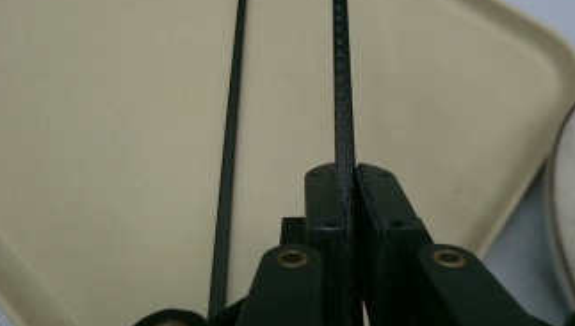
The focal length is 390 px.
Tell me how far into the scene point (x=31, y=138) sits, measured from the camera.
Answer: 18.9 cm
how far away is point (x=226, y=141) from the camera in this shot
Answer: 18.4 cm
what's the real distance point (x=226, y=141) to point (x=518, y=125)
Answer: 14.3 cm
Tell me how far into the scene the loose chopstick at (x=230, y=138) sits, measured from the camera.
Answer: 18.5 cm
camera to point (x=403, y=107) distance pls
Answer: 19.1 cm
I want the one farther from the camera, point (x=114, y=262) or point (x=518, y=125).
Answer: point (x=518, y=125)
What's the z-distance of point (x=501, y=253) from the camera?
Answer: 15.9 cm
